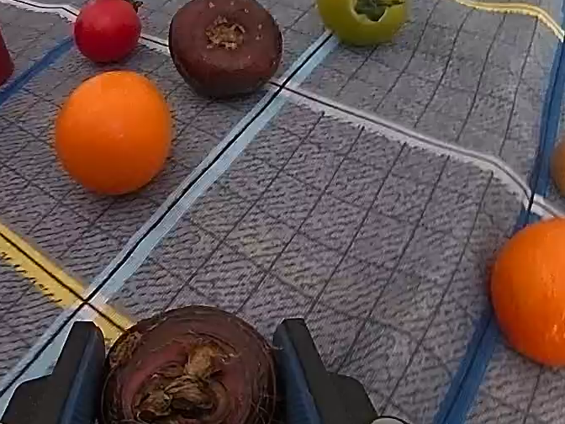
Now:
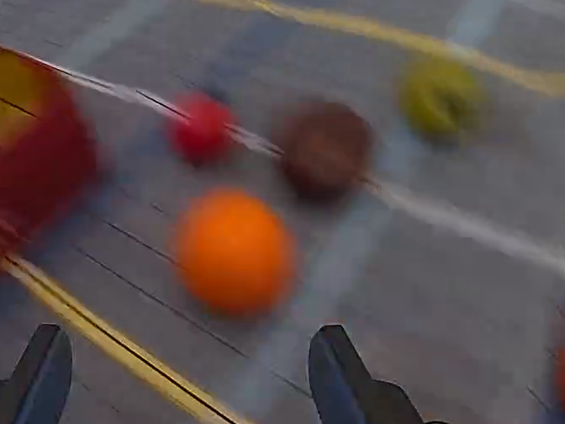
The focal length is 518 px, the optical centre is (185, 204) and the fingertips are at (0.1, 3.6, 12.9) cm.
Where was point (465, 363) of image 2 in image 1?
[372, 262]
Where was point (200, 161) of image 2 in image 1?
[104, 59]
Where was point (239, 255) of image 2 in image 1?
[116, 135]
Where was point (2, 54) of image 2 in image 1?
out of view
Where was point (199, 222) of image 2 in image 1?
[79, 99]
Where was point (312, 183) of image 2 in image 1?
[203, 69]
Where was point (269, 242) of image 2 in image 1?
[152, 126]
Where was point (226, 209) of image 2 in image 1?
[106, 90]
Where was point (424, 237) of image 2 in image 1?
[333, 135]
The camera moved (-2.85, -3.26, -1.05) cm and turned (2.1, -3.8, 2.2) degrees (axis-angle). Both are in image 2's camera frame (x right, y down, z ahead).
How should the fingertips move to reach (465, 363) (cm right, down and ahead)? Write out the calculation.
In image 1: (372, 262)
Lens distortion: too large to triangulate
Depth by eye ≈ 14.5 cm
Right of the camera ≈ 9.1 cm
Down from the camera ≈ 5.2 cm
Offset = (right, down, depth) − fingertips = (9.1, 5.2, 14.5) − (0.1, 3.6, 12.9) = (9.0, 1.6, 1.6) cm
Is that point where the fingertips would close? no
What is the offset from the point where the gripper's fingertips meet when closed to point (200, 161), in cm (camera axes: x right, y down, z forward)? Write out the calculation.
In image 1: (104, 59)
Lens distortion: small
Corrected for the turn = (104, 59) rotated by (-2.1, 3.8, -2.2) degrees = (134, 83)
Disparity in y = 83 − 161 = -78 px
Pixels from centre = 83 − 204 = -121 px
Depth = (focal length × move down − pixels from centre × move ahead) ÷ disparity = (518 × (-3.26) − (-121) × (-1.05)) ÷ (-78) = (-1688.68 − 127.05) ÷ (-78) = -1815.73 ÷ (-78) = 23.3 cm
Right of the camera = (x − centre x) × depth ÷ focal length = (200 − 185) × 23.3 ÷ 518 = 0.7 cm
Down from the camera = (y − centre y) × depth ÷ focal length = (161 − 204) × 23.3 ÷ 518 = -1.9 cm
Offset = (right, down, depth) − fingertips = (0.7, -1.9, 23.3) − (0.1, 3.6, 12.9) = (0.6, -5.5, 10.4) cm
Is that point where the fingertips would close? no
